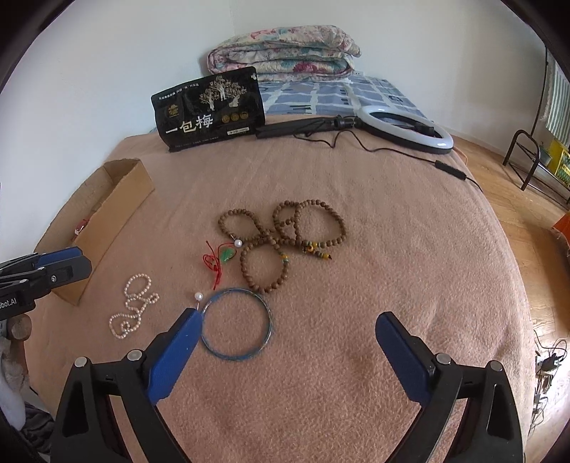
The estimated depth of the small pearl earring @ (198, 296) from the camera is 198 mm.
The camera sees pixel (401, 144) at a depth of 363 mm.
The camera is separated from the cardboard box @ (117, 199) by 252 mm.
Pixel (257, 395) has a depth from the camera of 147 mm.
